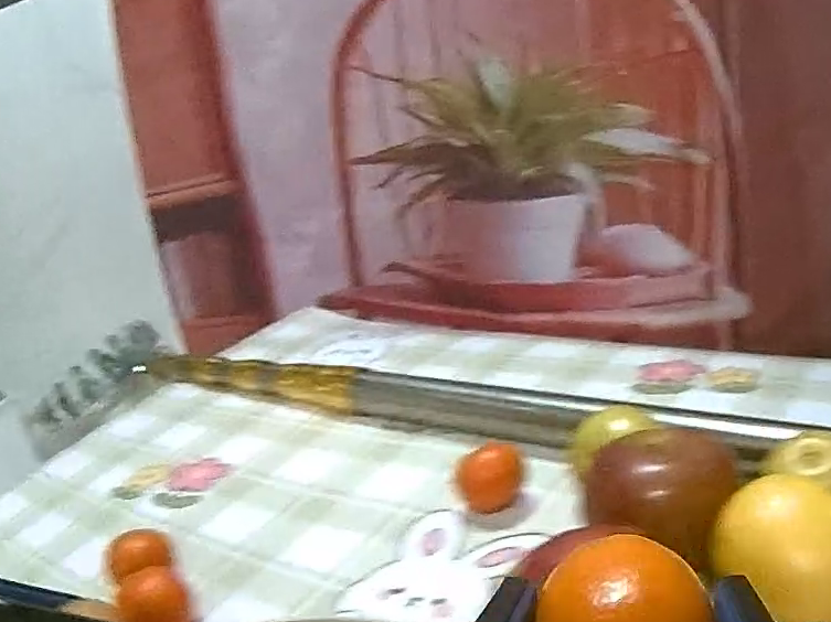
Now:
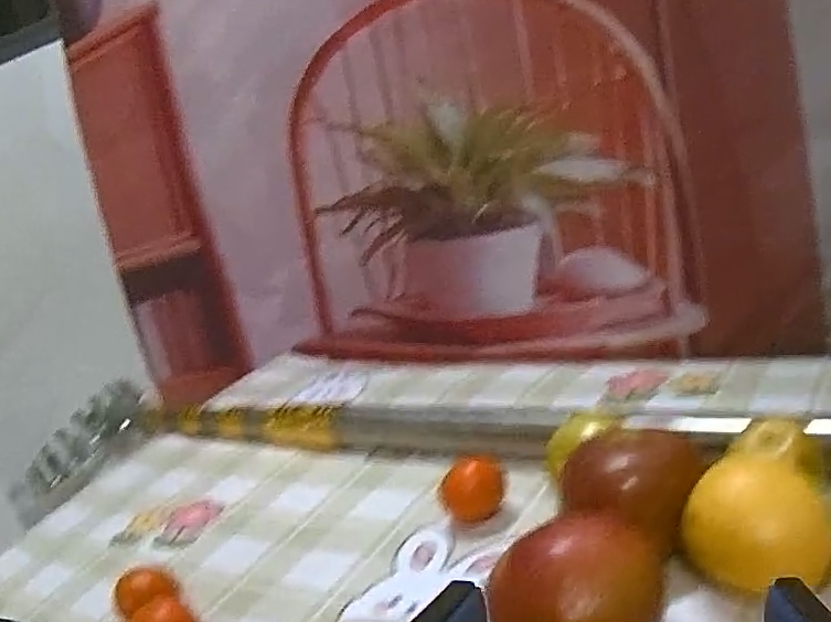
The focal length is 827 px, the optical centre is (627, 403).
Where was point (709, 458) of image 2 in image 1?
[743, 466]
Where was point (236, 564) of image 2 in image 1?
[235, 532]
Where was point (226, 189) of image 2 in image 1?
[263, 132]
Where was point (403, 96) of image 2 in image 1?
[452, 50]
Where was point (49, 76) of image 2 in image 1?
[91, 6]
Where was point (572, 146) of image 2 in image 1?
[624, 116]
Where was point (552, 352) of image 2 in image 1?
[586, 327]
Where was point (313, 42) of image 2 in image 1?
out of view
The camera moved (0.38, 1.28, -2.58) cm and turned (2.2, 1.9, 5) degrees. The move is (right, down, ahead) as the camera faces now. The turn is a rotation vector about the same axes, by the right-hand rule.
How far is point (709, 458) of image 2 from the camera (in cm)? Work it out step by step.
In image 1: (743, 466)
Lens distortion: small
Without the rotation = (743, 466) rotated by (-2.2, -1.9, -5) degrees = (722, 489)
Shift in y = 489 − 458 = 31 px
Pixels from centre = 489 − 403 = 86 px
Depth = (focal length × move down − pixels from centre × move ahead) ÷ shift = (827 × 1.28 − 86 × (-2.58)) ÷ 31 = (1058.56 − (-221.88)) ÷ 31 = 1280.44 ÷ 31 = 41.3 cm
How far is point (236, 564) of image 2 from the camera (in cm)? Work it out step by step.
In image 1: (235, 532)
Lens distortion: too large to triangulate
Depth ≈ 41.4 cm
